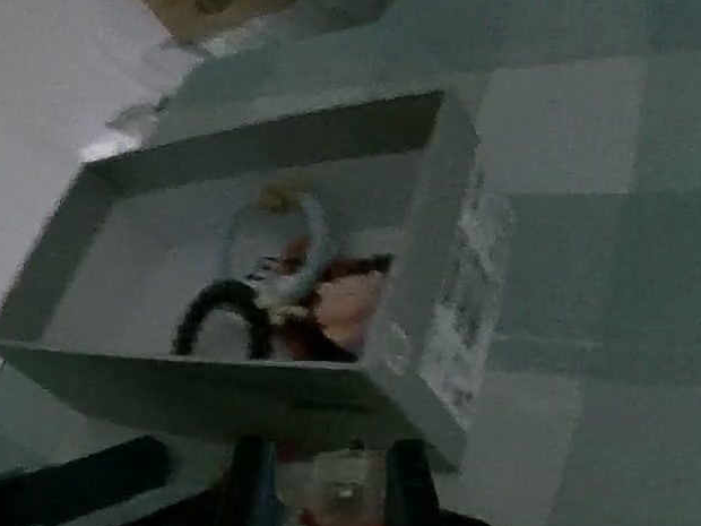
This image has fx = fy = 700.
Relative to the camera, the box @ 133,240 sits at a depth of 31 cm.
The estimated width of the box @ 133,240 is 11 cm.
